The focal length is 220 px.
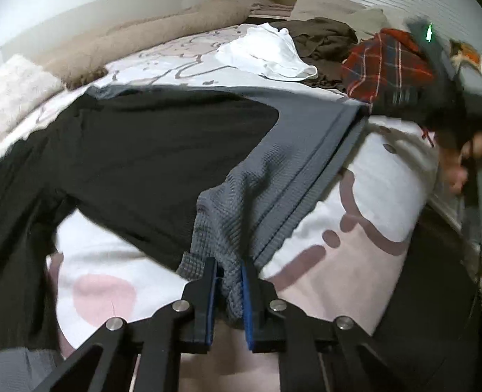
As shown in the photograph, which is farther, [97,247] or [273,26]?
[273,26]

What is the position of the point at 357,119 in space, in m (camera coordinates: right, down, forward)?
(0.133, -0.088, 0.209)

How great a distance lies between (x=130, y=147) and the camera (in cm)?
18.6

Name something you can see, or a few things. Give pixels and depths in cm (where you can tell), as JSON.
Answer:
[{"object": "fluffy pillow", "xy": [8, 95]}, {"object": "beige blanket", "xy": [146, 38], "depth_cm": 74.7}, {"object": "white garment", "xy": [264, 55], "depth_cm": 43.1}]

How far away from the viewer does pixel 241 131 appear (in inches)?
7.64

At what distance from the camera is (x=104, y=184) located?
15.4cm

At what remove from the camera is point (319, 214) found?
0.454ft

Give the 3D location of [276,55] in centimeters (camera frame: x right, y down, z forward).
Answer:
(8.3, -31.3, 40.5)

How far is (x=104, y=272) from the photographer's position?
116 millimetres

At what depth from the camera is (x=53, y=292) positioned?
9.7cm

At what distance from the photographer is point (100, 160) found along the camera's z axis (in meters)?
0.176

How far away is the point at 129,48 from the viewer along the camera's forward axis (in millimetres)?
710

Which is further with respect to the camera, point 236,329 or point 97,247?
point 97,247

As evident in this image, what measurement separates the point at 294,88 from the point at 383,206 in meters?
0.257

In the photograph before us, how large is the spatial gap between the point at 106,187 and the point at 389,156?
0.270 meters

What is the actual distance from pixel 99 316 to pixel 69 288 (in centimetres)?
3.4

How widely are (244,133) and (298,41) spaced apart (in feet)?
1.423

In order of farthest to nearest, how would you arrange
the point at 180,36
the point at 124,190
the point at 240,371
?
the point at 180,36
the point at 124,190
the point at 240,371
